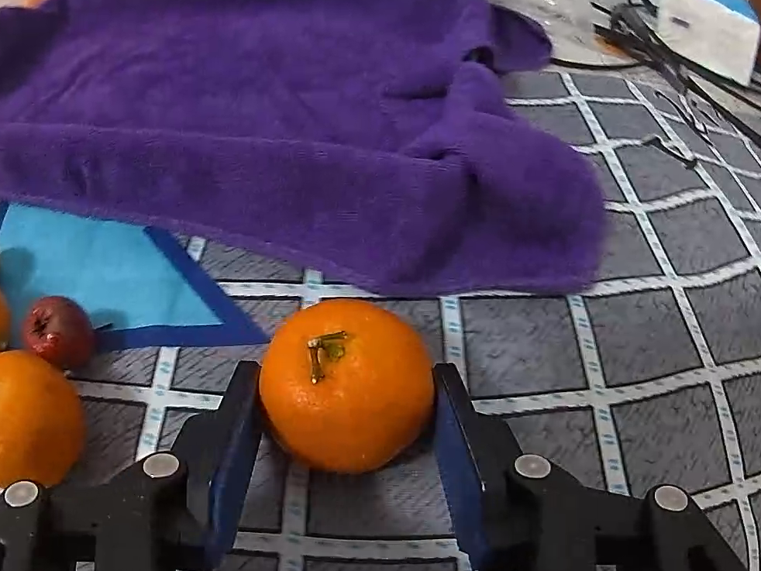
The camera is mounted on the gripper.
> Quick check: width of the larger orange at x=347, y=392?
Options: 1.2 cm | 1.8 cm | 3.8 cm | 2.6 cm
3.8 cm
